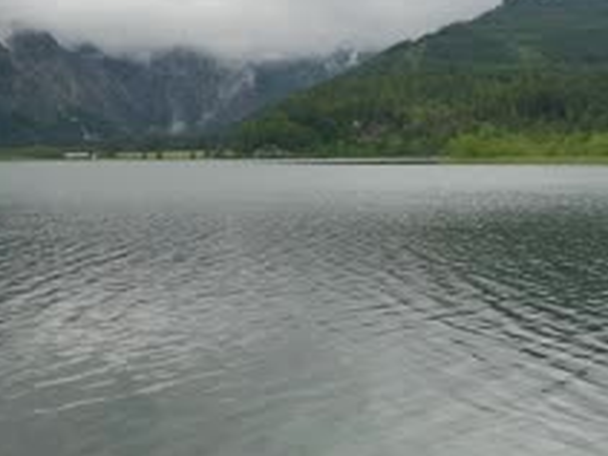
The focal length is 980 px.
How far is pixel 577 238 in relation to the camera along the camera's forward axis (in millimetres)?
67510

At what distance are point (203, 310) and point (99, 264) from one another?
15507 mm

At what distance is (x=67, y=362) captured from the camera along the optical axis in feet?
92.6

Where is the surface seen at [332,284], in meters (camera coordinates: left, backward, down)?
(-1.17, -45.96, 2.58)

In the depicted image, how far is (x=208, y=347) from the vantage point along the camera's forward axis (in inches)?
1218

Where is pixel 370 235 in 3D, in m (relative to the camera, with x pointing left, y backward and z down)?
(-4.46, -70.70, 0.46)

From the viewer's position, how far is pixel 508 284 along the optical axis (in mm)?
45883

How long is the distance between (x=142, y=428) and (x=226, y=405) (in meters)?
2.79

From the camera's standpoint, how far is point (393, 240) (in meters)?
66.0

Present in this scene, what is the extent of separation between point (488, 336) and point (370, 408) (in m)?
10.5

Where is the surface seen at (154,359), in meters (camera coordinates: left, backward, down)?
(4.53, -28.92, 3.89)

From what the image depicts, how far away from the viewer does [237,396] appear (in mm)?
24878

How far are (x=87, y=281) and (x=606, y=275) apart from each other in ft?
81.3

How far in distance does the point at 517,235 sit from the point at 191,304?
3624 cm

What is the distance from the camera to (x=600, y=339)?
33.5 meters

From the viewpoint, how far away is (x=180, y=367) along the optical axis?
2791 centimetres

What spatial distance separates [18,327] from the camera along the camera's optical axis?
3339 centimetres

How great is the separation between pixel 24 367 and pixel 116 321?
7522mm
